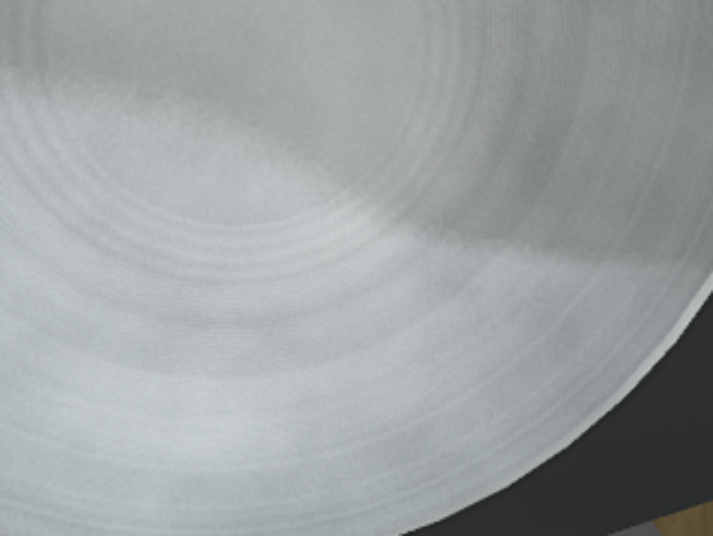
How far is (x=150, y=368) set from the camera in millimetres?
208

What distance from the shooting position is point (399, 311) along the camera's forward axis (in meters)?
0.219

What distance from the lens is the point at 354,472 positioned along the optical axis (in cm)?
20.8

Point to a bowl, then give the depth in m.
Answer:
(174, 75), 0.191 m

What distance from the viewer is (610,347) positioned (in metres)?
0.196

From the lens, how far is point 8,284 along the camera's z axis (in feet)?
0.633

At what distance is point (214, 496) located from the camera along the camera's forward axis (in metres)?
0.201
